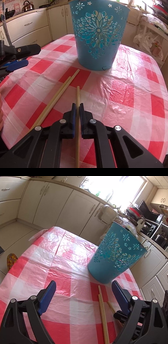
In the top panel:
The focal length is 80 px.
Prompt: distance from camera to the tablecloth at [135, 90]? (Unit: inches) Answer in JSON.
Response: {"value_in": 6.2}

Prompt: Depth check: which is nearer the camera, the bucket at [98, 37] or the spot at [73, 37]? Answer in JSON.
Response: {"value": "bucket at [98, 37]"}

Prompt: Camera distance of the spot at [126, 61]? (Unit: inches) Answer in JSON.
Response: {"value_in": 9.1}

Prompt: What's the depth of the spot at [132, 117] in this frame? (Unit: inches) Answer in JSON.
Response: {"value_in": 4.6}

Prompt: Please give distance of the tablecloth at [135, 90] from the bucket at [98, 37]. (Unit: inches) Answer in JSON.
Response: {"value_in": 5.5}

